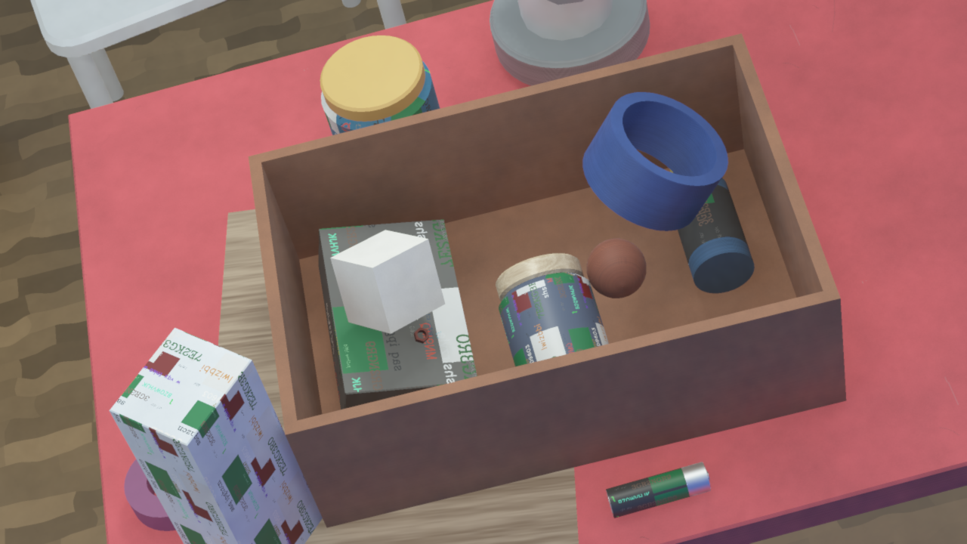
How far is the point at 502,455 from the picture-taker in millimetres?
1397

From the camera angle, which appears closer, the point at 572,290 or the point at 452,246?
the point at 572,290

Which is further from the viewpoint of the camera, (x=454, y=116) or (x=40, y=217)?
(x=40, y=217)

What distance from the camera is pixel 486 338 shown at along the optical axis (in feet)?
4.94

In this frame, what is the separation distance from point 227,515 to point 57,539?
124.0cm

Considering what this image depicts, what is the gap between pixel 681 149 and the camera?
4.893 feet

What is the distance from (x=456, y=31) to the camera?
5.641 ft

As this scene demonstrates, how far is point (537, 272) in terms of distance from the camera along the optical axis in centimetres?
140.7

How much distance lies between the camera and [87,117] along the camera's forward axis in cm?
173.2

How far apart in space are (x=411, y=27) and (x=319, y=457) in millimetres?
504

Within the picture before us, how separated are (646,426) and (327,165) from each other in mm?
318

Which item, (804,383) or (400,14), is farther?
(400,14)

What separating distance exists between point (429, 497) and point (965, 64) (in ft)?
1.84

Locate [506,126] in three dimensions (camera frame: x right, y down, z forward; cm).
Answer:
(1.7, -11.0, 151.1)

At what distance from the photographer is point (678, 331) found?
1332 mm

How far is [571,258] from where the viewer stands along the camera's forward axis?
1.42m

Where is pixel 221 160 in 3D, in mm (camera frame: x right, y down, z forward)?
(-219, -93, 1672)
